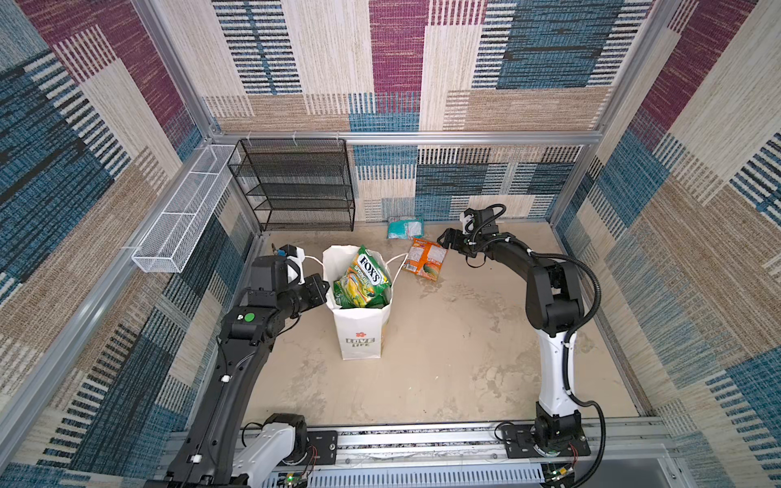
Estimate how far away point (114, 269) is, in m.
0.605
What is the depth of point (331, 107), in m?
0.910
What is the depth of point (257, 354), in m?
0.467
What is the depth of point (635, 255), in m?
0.862
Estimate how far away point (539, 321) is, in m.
0.619
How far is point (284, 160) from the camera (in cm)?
105.3
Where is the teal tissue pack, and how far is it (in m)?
(396, 229), 1.188 m
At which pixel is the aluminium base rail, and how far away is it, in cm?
(418, 448), 75.6 cm
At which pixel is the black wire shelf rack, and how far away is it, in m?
(290, 184), 1.125 m
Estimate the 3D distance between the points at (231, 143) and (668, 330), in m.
1.286
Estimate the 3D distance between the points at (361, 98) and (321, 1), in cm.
23.6
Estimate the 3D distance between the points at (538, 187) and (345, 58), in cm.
81.3
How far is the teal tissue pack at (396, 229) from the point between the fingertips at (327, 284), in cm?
49.9
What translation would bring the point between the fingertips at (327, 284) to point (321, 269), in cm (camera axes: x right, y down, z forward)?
-1.8, -3.8, 1.3
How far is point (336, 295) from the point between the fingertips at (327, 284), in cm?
11.1
